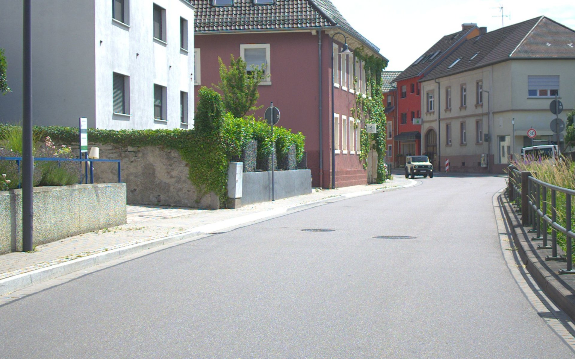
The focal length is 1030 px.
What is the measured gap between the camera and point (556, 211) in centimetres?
1564

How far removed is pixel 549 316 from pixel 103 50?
2194 cm

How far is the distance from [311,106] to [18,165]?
32465mm

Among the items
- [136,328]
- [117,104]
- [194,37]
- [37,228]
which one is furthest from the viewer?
[194,37]

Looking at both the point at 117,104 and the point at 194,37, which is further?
the point at 194,37

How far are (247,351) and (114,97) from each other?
23.6 meters

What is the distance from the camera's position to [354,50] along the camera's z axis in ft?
151

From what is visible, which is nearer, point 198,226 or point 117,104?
point 198,226

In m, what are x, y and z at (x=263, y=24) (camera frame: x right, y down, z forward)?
(-1.01, -6.82, 46.58)

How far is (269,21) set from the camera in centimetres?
4672

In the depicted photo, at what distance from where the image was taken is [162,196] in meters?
27.7

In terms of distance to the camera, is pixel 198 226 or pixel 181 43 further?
pixel 181 43

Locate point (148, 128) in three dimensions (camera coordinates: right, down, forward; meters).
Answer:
(-4.56, -1.59, 34.28)

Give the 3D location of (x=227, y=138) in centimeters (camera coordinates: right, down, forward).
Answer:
(-156, -101, 2778)

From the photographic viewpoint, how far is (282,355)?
7.80 m

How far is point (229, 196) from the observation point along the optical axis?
1102 inches

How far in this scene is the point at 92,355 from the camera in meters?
7.68

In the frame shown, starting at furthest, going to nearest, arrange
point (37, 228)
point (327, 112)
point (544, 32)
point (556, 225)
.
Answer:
point (544, 32) > point (327, 112) > point (556, 225) > point (37, 228)

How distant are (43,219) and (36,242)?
2.88 ft

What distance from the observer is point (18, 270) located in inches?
481

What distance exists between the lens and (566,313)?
10285 millimetres

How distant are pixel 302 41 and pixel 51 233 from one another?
32235 millimetres

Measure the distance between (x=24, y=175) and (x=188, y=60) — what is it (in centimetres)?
2526
